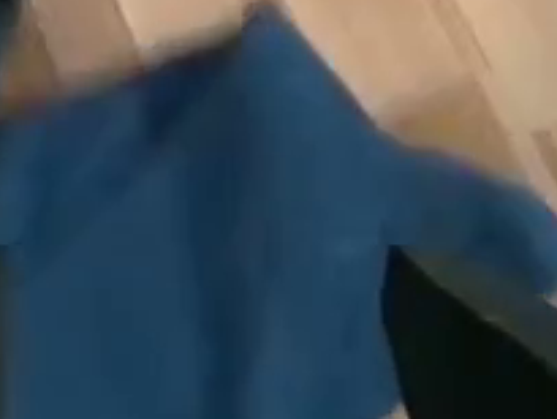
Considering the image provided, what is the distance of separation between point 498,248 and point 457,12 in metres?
0.068

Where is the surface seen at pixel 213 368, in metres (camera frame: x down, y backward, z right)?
(0.038, -0.215, -0.016)

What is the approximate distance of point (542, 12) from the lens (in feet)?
0.837

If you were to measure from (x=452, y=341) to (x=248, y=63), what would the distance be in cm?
14.2

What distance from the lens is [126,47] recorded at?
0.783ft

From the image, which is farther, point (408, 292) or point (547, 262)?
point (547, 262)

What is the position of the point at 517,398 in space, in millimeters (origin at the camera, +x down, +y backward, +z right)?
(16, -82, 20)

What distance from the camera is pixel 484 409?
87 mm

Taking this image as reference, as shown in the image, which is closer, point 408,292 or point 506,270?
point 408,292

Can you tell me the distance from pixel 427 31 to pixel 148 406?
126 millimetres

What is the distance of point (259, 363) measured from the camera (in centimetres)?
21.6

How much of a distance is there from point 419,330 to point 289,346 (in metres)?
0.120

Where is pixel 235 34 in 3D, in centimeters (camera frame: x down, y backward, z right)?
(-4.8, -23.6, -1.2)

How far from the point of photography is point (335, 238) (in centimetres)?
22.2

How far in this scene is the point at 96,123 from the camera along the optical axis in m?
0.226

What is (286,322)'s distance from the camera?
217 mm

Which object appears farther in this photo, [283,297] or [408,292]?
[283,297]

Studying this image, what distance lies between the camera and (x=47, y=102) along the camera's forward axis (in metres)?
0.232

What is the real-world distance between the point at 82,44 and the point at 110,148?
0.034 meters

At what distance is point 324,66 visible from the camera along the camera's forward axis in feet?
0.748

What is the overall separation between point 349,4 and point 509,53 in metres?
0.045
